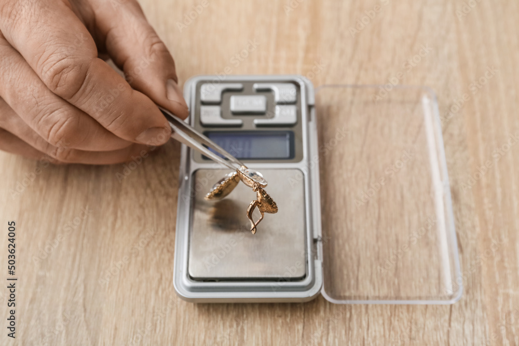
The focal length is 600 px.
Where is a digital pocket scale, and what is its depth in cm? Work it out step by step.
Location: (294, 187)
Edges: (213, 77), (308, 299)
Span in pixels = √((308 - 213)² + (299 - 77)²) = 241 px
Actual span ≈ 11.2 cm
Depth = focal length · actual span / span in pixels = 600 · 11.2 / 241 = 27.9 cm
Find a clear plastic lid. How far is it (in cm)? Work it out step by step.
Location: (385, 197)
Edges: (370, 87), (399, 302)
Span in pixels = √((399 - 370)² + (302 - 87)²) = 217 px
Actual span ≈ 10.7 cm
Depth = focal length · actual span / span in pixels = 600 · 10.7 / 217 = 29.6 cm
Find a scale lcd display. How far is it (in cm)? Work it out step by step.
Location: (256, 144)
Edges: (205, 134), (293, 147)
Span in pixels = √((293 - 205)² + (147 - 134)²) = 89 px
Actual span ≈ 4.4 cm
Depth = focal length · actual span / span in pixels = 600 · 4.4 / 89 = 29.7 cm
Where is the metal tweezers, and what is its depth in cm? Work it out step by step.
Location: (199, 141)
Edges: (159, 108), (246, 167)
Span in pixels = √((246 - 159)² + (167 - 108)²) = 105 px
Actual span ≈ 4.7 cm
Depth = focal length · actual span / span in pixels = 600 · 4.7 / 105 = 26.9 cm
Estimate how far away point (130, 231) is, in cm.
28.7
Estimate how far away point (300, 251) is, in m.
0.270
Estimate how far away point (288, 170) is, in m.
0.289
